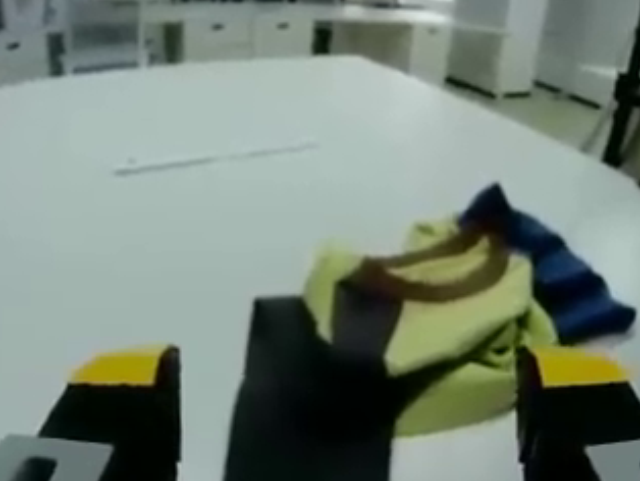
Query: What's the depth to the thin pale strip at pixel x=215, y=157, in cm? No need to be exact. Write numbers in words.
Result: fifty-five centimetres
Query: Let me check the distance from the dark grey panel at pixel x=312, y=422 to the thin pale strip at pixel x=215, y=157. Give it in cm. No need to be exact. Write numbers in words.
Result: forty centimetres
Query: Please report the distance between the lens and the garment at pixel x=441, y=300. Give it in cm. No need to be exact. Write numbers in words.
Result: twenty-nine centimetres
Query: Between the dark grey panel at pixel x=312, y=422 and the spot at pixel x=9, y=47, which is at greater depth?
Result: the spot at pixel x=9, y=47
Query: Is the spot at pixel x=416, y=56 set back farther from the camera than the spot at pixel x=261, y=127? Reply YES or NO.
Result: YES
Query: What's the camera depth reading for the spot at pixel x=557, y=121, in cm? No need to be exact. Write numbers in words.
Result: three hundred forty centimetres
